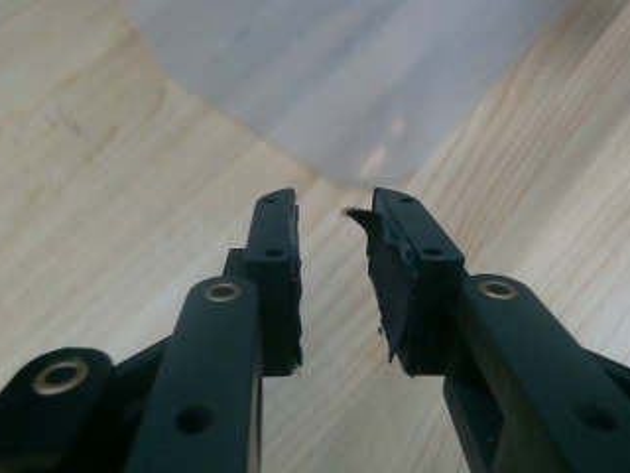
Q: Give me the depth of the spot at (101, 142). (Unit: cm) Reply in plain English.
A: The depth is 21.8 centimeters.
Q: If I'm looking through this camera, how far away is the spot at (28, 347)? (Unit: cm) Reply in plain English.
A: It's about 16.7 centimeters away.
Q: Checking: how far is the spot at (540, 103) from my camera right now? (Unit: cm) Reply in plain English.
A: Looks like 19.5 centimeters.
Q: If I drew a straight line from the spot at (215, 152) to the spot at (28, 347), how long would it be? (Unit: cm) Reply in plain English.
A: Approximately 11.4 centimeters.
Q: How much distance separates the camera from the spot at (528, 93)? (Unit: cm) Reply in plain English.
A: It's 19.8 centimeters away.
Q: What distance is the spot at (215, 152) from the camera at? (Unit: cm) Reply in plain English.
A: The depth is 20.5 centimeters.
Q: Could you estimate how far the spot at (497, 26) is from the camera? (Unit: cm) Reply in plain English.
A: 22.2 centimeters from the camera.
Q: Can you measure the spot at (540, 103) to the spot at (528, 93)? (Unit: cm) Reply in plain English.
A: They're about 0.8 centimeters apart.
